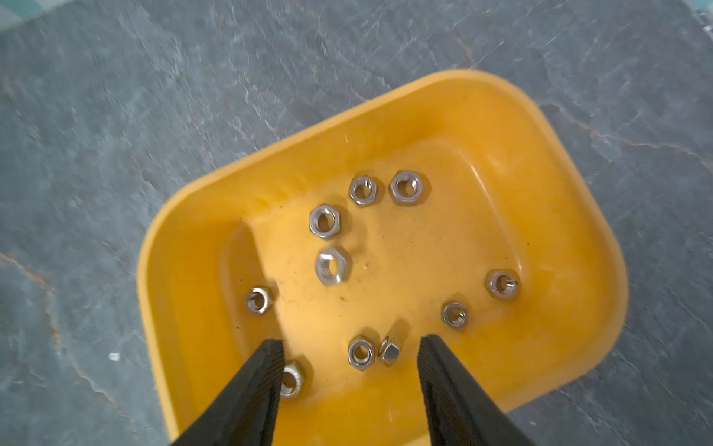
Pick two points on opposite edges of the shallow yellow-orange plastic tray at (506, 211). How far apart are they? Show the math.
Physical size ≈ 24.9 cm
Edges: (155, 377), (588, 191)
Size in pixels = √((588 − 155)² + (377 − 191)²) = 471 px
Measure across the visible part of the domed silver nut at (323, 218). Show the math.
Physical size ≈ 2.6 cm
Edges: (323, 204), (325, 239)
Size in pixels = √((325 − 323)² + (239 − 204)²) = 35 px
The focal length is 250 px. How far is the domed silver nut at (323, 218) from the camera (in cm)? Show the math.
Distance from the camera = focal length × physical size ÷ size in pixels = 250 × 2.6 ÷ 35 = 18.6 cm
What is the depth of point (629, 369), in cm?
17.7
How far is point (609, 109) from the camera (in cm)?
21.1
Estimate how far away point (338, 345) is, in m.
0.19
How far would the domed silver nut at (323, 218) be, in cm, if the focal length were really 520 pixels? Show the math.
Distance from the camera = focal length × physical size ÷ size in pixels = 520 × 2.6 ÷ 35 = 38.6 cm
